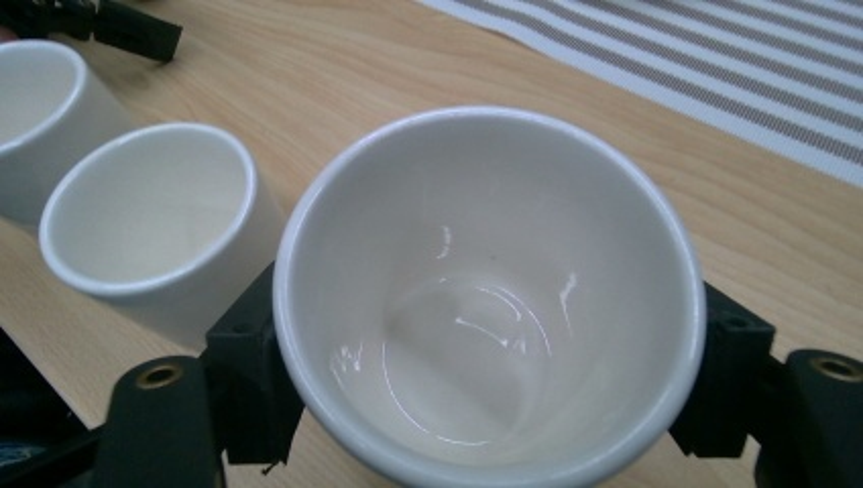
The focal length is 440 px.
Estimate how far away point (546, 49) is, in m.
0.265
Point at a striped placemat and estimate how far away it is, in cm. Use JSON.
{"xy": [750, 64], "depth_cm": 25.4}
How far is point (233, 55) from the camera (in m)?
0.272
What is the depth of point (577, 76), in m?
0.253
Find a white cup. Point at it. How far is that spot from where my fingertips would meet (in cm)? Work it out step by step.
Where the fingertips would meet: at (465, 277), depth: about 11.2 cm
White cup: at (159, 230), depth: about 16.4 cm
Ahead = object depth - fingertip depth = 16.4 - 11.2 = 5.2 cm
Right of the fingertips: about -10.9 cm
Down from the fingertips: about -1.4 cm
Straight-line distance = sqrt(ahead^2 + right^2 + down^2) = sqrt(5.2^2 + (-10.9)^2 + (-1.4)^2) = 12.2 cm
